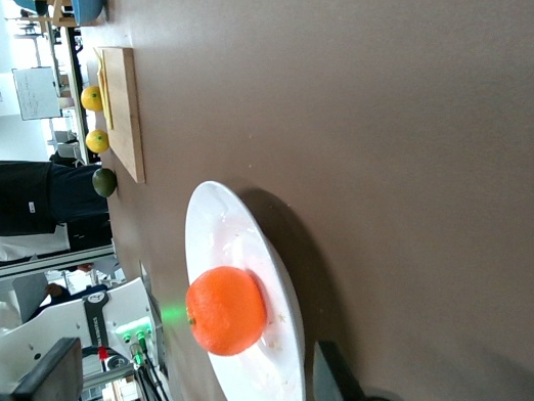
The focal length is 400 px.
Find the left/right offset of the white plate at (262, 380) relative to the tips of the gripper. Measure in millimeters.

43 millimeters to the right

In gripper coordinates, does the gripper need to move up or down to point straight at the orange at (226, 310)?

down

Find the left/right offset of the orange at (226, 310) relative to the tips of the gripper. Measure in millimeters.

11 millimeters to the right

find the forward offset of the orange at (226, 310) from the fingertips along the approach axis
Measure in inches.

5.8 inches

